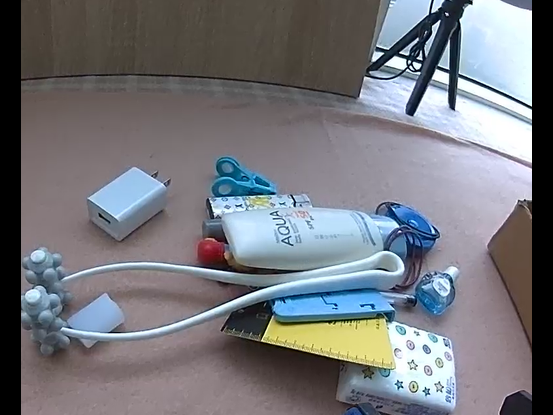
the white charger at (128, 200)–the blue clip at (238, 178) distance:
4 inches.
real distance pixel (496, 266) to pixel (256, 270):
10 inches.
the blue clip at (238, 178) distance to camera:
12 inches.
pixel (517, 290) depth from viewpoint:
13 inches.
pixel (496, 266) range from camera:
14 inches.
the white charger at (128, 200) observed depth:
10 inches.
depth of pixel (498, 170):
20 inches.
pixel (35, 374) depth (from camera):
7 inches.
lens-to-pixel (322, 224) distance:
10 inches.
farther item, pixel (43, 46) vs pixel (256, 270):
Pixel (43, 46).
